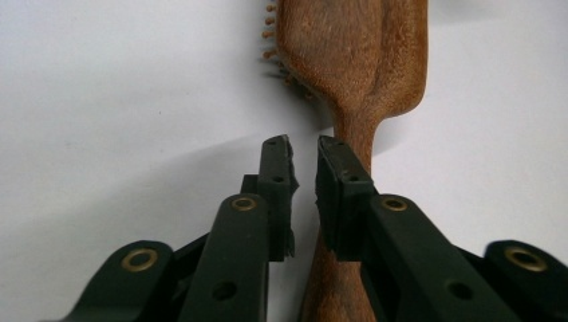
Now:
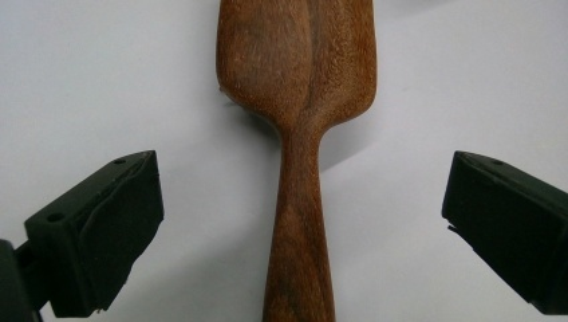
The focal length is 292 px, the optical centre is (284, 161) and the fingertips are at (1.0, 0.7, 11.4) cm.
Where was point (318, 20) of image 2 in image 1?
[388, 3]
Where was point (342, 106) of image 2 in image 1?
[400, 99]
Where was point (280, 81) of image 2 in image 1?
[349, 59]
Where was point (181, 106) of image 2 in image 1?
[215, 66]
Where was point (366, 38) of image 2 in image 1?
[424, 35]
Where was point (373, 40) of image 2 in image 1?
[427, 39]
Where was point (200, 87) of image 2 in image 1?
[236, 49]
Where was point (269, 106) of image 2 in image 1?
[334, 84]
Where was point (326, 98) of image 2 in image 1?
[389, 88]
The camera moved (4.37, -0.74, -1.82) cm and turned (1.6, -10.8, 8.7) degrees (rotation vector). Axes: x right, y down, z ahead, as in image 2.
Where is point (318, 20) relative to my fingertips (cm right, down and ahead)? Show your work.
Same point in image 1: (388, 3)
Lens distortion: small
With the camera's turn undone = (388, 3) rotated by (-1.6, 10.8, -8.7) degrees = (425, -18)
Shift in x = 425 - 318 = 107 px
Pixels from centre = 425 - 284 = 141 px
Depth = (focal length * move right - pixels from centre * move ahead) / shift = (292 * 4.37 - 141 * (-1.82)) / 107 = (1276.04 - (-256.62)) / 107 = 1532.66 / 107 = 14.3 cm
Right of the camera = (x - centre x) * depth / focal length = (318 - 284) * 14.3 / 292 = 1.7 cm
Down from the camera = (y - centre y) * depth / focal length = (20 - 161) * 14.3 / 292 = -6.9 cm
Offset = (right, down, depth) - fingertips = (1.7, -6.9, 14.3) - (1.0, 0.7, 11.4) = (0.7, -7.6, 2.9) cm
Between the fingers? no
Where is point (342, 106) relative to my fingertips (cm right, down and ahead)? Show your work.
Same point in image 1: (400, 99)
Lens distortion: small
With the camera's turn undone = (400, 99) rotated by (-1.6, 10.8, -8.7) degrees = (457, 79)
Shift in x = 457 - 342 = 115 px
Pixels from centre = 457 - 284 = 173 px
Depth = (focal length * move right - pixels from centre * move ahead) / shift = (292 * 4.37 - 173 * (-1.82)) / 115 = (1276.04 - (-314.86)) / 115 = 1590.9 / 115 = 13.8 cm
Right of the camera = (x - centre x) * depth / focal length = (342 - 284) * 13.8 / 292 = 2.7 cm
Down from the camera = (y - centre y) * depth / focal length = (106 - 161) * 13.8 / 292 = -2.6 cm
Offset = (right, down, depth) - fingertips = (2.7, -2.6, 13.8) - (1.0, 0.7, 11.4) = (1.7, -3.3, 2.4) cm
Between the fingers? no
